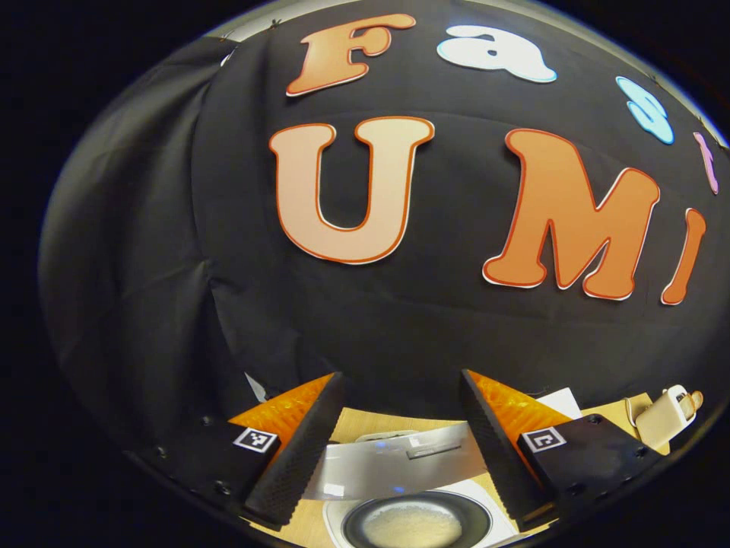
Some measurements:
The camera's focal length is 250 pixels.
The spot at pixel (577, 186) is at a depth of 264 mm.
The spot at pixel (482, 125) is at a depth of 287 mm.
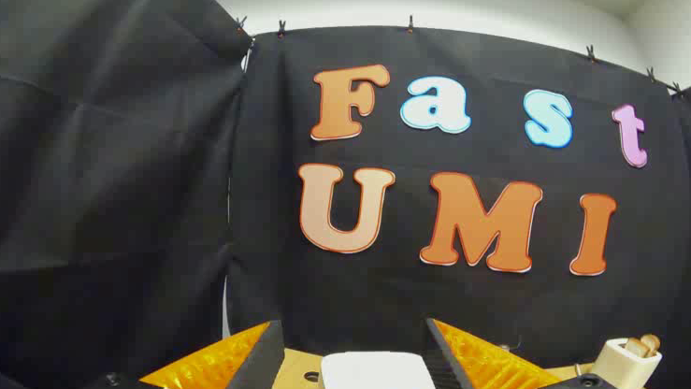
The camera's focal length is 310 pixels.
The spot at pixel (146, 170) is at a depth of 688 mm.
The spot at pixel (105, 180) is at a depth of 554 mm.
